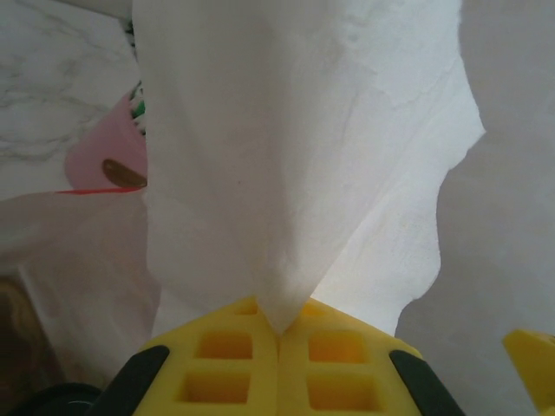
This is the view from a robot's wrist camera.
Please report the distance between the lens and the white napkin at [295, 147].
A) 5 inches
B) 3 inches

B) 3 inches

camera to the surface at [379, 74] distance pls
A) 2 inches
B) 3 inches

B) 3 inches

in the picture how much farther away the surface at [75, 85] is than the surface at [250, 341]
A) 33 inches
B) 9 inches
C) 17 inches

C) 17 inches

